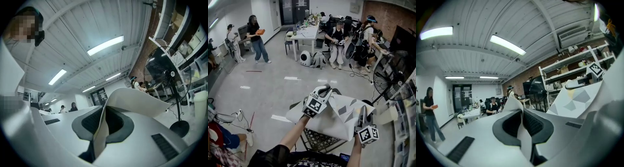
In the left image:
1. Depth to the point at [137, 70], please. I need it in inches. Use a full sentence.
The distance between the lens and the point at [137, 70] is 122.3 inches.
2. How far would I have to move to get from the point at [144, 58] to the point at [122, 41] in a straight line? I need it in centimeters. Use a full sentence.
The Euclidean distance from the point at [144, 58] to the point at [122, 41] measures 173.8 centimeters.
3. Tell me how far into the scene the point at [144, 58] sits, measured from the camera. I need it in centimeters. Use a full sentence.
The point at [144, 58] appears at a camera distance of 201.5 centimeters.
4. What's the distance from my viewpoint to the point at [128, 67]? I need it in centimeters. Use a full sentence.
The point at [128, 67] lies at roughly 378.9 centimeters from the camera.
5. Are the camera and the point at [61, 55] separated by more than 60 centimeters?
yep
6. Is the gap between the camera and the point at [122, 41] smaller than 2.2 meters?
yep
